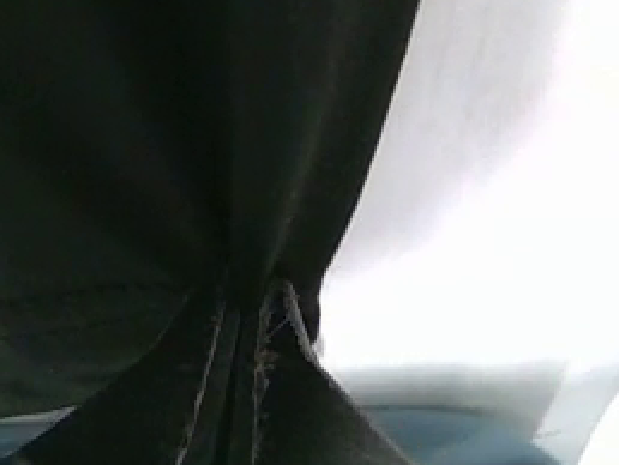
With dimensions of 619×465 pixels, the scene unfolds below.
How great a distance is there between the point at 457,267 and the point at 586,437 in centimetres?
7.5

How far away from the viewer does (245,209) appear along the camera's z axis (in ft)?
0.448

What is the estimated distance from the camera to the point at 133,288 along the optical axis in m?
0.153

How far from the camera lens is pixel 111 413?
91 millimetres

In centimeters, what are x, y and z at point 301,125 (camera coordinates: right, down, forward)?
(-0.1, -1.4, 12.7)

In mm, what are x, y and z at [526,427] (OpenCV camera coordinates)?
(47, 42, 206)

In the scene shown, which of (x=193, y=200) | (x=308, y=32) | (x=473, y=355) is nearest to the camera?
(x=308, y=32)

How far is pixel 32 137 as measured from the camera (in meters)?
0.129

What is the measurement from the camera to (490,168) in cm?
14.3

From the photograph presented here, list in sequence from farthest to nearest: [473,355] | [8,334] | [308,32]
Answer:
[473,355] → [8,334] → [308,32]

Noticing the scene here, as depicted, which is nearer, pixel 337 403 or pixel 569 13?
pixel 337 403

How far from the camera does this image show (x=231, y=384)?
0.324ft

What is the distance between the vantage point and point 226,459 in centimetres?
8.1

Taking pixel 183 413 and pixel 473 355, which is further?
pixel 473 355

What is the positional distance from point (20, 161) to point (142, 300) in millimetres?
34

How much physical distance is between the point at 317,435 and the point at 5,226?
0.076 metres

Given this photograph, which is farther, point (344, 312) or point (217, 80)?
point (344, 312)

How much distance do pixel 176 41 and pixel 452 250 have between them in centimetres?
6.3

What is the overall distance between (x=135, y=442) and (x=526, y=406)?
0.132 meters

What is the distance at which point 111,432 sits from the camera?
0.086 meters

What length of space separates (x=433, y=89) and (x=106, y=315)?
0.067 meters

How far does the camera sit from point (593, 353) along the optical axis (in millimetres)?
188

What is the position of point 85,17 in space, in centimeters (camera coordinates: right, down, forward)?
(-2.8, -2.6, 11.4)
